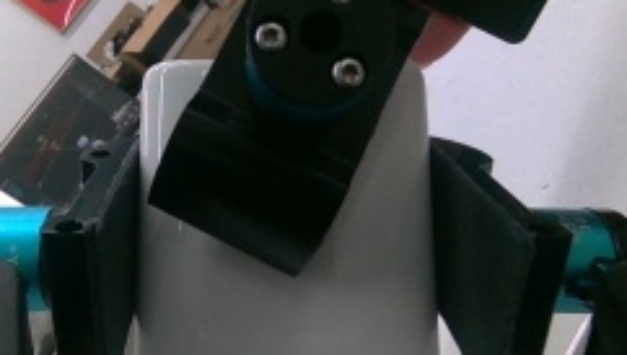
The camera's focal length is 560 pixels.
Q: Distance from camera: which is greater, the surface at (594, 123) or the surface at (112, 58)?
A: surface at (112, 58)
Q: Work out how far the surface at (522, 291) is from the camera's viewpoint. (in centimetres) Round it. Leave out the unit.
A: 7
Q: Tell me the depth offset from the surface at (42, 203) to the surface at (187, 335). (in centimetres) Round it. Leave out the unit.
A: -160
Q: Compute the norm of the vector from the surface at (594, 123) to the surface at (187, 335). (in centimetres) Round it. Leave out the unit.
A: 22
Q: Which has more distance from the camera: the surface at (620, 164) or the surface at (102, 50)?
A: surface at (102, 50)
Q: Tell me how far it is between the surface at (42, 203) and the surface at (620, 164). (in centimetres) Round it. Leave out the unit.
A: 175
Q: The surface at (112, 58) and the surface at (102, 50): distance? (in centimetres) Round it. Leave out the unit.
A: 8
